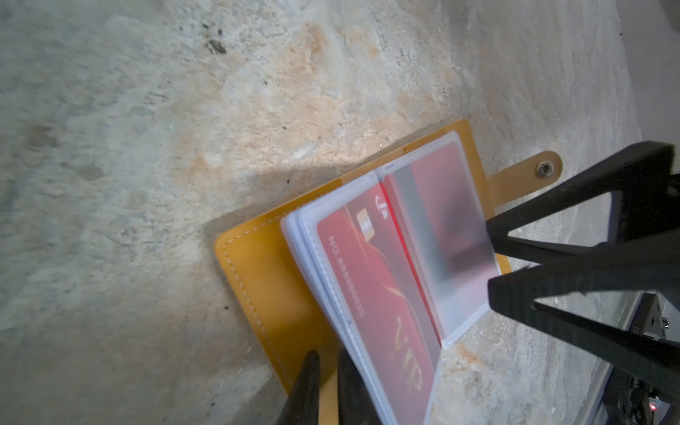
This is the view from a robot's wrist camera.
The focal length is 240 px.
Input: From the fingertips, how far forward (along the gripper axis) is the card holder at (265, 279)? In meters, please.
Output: About 0.010 m, forward only.
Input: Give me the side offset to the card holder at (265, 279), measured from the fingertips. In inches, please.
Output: Looks like 0.9 in to the left.
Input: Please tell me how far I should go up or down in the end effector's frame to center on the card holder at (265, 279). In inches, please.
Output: You'd move 1.2 in up.
